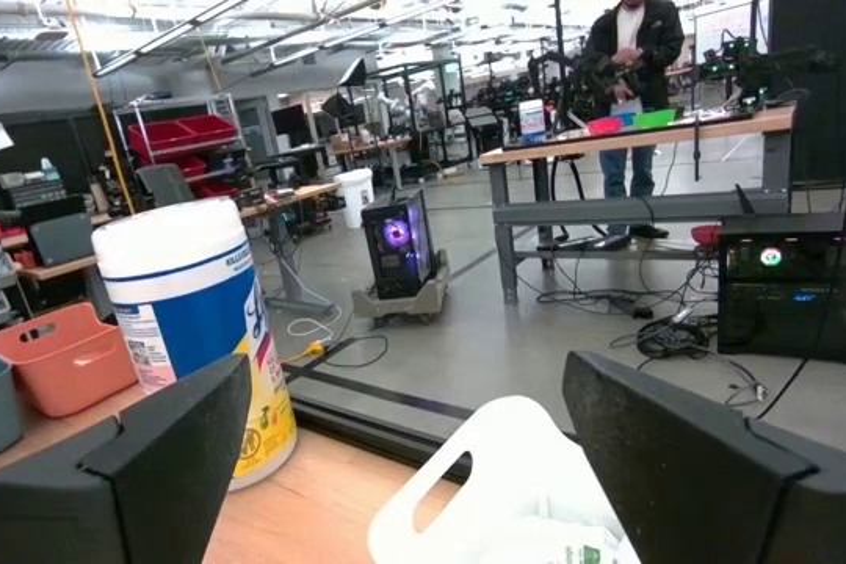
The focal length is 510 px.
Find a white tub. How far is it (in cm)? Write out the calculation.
Pixel: (187, 339)
Edges: (135, 366), (268, 328)
Apparent size = √((268 - 135)² + (366 - 328)²) = 138 px
Real size ≈ 9.6 cm
Depth = focal length · real size / apparent size = 510 · 9.6 / 138 = 35.5 cm
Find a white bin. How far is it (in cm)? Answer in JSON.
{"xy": [503, 469], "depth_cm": 30.4}
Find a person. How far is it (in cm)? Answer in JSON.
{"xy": [630, 86], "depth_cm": 168.5}
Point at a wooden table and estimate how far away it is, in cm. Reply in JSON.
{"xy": [307, 509], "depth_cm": 36.5}
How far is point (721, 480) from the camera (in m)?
0.066
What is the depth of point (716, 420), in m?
0.072
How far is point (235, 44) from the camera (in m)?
4.118
